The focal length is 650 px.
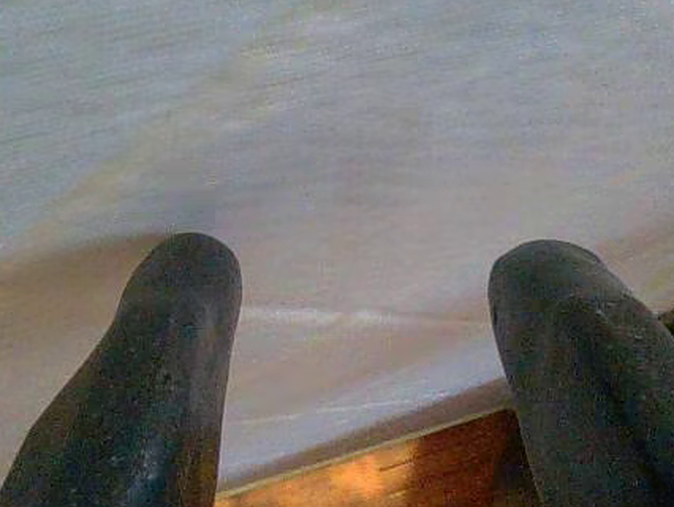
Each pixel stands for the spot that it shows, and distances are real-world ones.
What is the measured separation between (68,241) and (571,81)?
89mm

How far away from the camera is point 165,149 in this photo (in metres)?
0.092

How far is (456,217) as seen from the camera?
0.142m

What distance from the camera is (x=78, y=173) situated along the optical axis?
0.091 meters

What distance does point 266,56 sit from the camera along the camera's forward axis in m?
0.084

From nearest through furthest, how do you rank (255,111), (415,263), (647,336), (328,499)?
(647,336) < (255,111) < (415,263) < (328,499)

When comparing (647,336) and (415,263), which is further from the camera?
(415,263)

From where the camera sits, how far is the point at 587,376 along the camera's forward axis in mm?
71

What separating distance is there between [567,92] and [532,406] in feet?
0.183

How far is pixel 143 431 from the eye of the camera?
0.202ft

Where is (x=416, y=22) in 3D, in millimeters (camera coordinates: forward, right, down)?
(88, 11, -32)

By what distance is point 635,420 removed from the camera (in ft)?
0.209

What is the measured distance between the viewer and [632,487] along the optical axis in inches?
2.47

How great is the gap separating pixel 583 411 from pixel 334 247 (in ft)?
0.259

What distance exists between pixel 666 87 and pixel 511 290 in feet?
0.185

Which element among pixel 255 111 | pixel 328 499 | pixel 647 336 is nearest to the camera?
pixel 647 336

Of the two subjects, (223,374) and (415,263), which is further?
(415,263)

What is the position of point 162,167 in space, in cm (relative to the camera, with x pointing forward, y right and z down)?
(9.5, -2.6, -1.3)

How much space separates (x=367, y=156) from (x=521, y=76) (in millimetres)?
28

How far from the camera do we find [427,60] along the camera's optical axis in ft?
0.310

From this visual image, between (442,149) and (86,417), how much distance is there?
77 millimetres

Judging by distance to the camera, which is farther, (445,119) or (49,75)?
(445,119)

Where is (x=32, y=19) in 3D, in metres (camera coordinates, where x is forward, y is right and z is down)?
(0.071, -0.035, -0.026)
